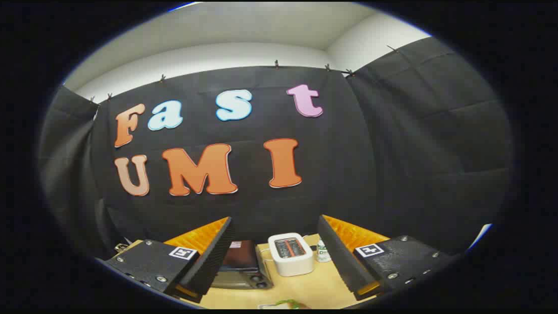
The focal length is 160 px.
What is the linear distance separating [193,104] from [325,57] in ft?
3.67

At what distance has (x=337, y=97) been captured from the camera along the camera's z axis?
0.91 m

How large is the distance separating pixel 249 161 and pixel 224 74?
1.955 feet

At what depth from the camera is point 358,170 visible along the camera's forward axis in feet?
2.82

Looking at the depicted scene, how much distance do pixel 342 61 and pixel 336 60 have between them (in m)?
0.07

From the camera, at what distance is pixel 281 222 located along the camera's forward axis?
2.451ft

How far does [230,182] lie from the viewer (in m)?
0.72

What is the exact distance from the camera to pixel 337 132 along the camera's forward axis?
872mm

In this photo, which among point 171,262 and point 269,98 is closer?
point 171,262

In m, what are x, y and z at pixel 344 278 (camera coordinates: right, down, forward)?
(0.041, 0.085, 0.067)

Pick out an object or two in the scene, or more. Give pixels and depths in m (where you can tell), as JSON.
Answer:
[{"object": "white pop-up toaster", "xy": [290, 253], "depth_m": 0.446}, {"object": "toaster oven", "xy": [244, 269], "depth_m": 0.316}, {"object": "small white bottle", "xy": [321, 250]}, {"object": "pale wooden worktop", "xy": [312, 289]}, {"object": "food", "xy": [287, 304]}]

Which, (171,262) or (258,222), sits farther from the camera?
(258,222)

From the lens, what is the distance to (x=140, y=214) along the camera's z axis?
1.973 ft

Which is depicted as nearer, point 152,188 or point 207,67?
point 152,188

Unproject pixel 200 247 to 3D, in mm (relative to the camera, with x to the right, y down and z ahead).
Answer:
(-50, 67, 82)

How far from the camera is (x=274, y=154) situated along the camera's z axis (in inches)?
30.84

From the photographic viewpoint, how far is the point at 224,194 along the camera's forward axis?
713 millimetres

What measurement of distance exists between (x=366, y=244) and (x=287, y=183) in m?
0.70
